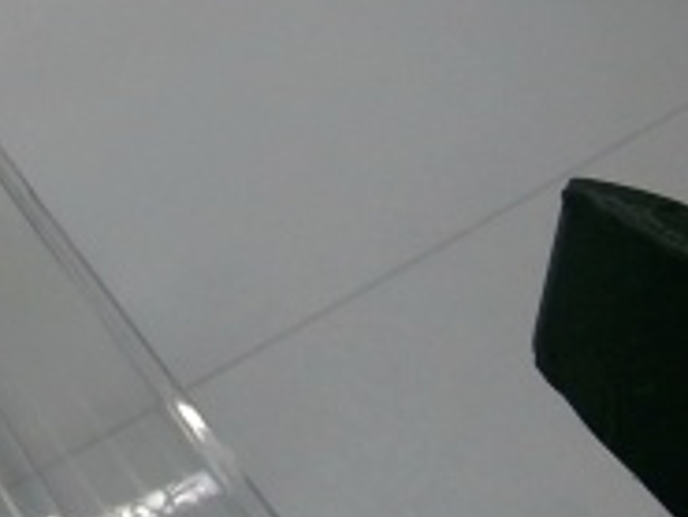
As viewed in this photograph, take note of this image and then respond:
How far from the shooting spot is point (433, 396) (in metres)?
0.211

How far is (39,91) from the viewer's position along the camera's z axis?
23.0 cm

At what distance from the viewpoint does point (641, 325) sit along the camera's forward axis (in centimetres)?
9.2

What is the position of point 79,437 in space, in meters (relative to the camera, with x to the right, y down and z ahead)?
(-0.057, 0.039, 0.166)

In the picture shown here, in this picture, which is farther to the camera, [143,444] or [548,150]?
[548,150]

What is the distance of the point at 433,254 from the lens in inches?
9.66

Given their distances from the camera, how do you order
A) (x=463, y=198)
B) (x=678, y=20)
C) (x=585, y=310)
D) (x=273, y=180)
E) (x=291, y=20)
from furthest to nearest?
(x=678, y=20) → (x=291, y=20) → (x=463, y=198) → (x=273, y=180) → (x=585, y=310)

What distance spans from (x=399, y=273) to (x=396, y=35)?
122 millimetres

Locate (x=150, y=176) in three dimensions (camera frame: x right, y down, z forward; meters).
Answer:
(-0.055, -0.023, 0.223)

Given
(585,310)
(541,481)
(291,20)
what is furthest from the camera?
(291,20)

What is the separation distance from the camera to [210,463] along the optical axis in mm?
174

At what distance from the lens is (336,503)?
180 millimetres

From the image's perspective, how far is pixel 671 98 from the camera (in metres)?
0.356

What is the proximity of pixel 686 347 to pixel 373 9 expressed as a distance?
0.858 ft

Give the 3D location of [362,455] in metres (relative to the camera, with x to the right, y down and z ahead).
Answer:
(0.004, 0.046, 0.191)

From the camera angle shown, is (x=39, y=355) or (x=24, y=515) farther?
(x=39, y=355)

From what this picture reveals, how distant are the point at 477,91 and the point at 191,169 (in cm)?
12.6

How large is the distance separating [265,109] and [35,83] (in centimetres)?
7.3

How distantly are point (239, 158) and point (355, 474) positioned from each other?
103mm

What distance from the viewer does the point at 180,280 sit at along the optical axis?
0.203 meters

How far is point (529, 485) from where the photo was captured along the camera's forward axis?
0.671ft

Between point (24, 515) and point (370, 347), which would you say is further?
point (370, 347)

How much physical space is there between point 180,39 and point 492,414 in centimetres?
15.8
